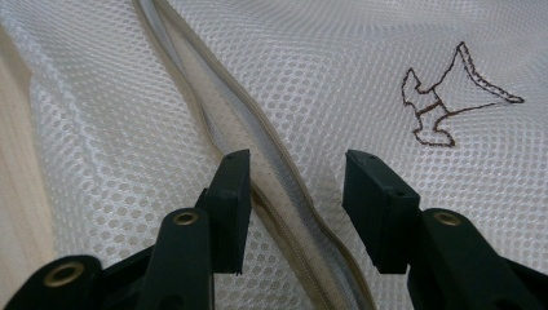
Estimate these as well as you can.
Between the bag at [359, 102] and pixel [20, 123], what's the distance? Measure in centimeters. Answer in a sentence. The actual distance between the bag at [359, 102] and pixel [20, 123] is close to 14.7 cm.
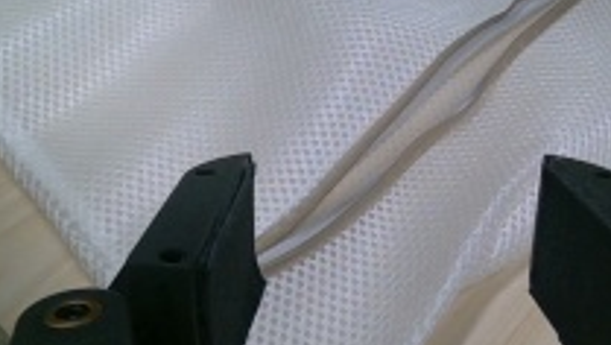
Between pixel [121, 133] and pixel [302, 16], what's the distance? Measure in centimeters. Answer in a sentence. The actual distance between pixel [121, 133] and pixel [302, 16] is close to 9.3 cm.
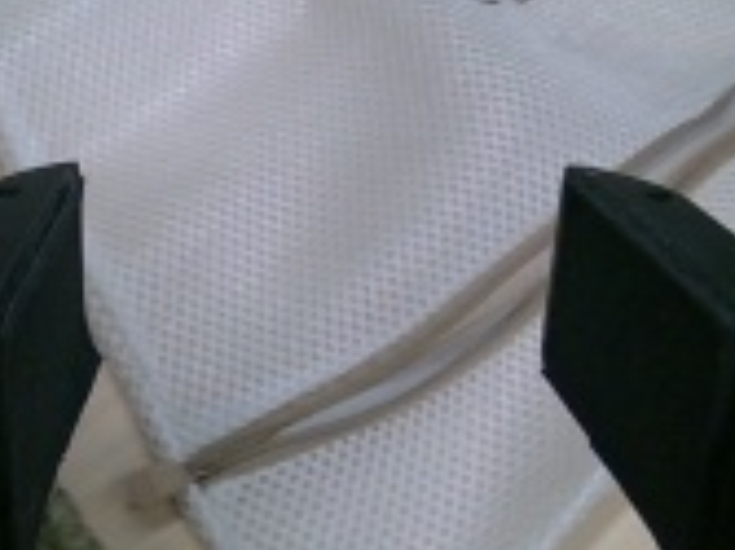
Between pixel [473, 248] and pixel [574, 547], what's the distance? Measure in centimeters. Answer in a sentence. The actual distance between pixel [473, 248] and pixel [574, 547] is close to 8.9 cm.
